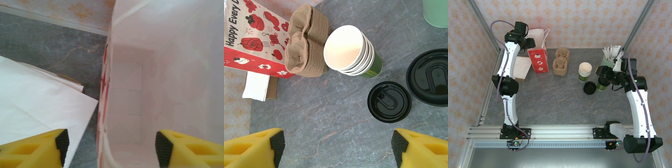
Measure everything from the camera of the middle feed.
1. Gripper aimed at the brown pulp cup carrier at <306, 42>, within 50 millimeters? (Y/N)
N
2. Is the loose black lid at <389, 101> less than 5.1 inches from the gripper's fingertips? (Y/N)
N
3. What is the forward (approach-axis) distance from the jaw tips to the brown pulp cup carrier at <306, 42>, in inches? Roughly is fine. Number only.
12
